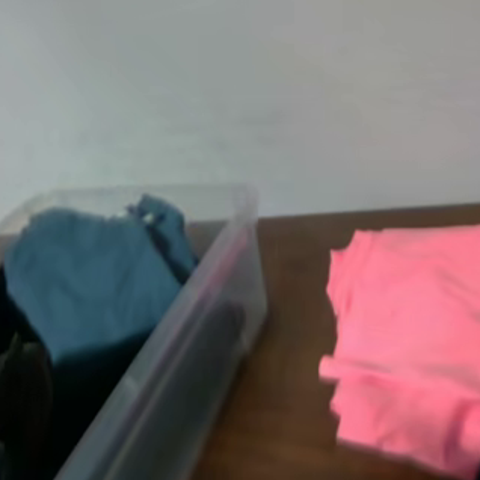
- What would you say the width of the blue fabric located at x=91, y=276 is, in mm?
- 142 mm
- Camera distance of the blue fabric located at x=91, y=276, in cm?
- 38.4 cm
